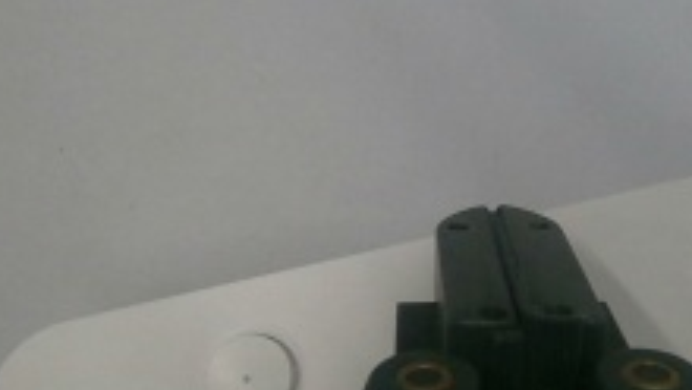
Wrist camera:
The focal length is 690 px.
Say the depth of pixel (536, 363).
approximately 70 millimeters
Determine whether pixel (350, 180) or pixel (243, 375) is closer to the camera.
pixel (243, 375)
How far does the camera sit from pixel (438, 212)?
approximately 148 millimeters
So how far away from us is pixel (262, 344) in this picture?
approximately 112 millimeters
Give me the depth of pixel (677, 51).
approximately 151 millimeters
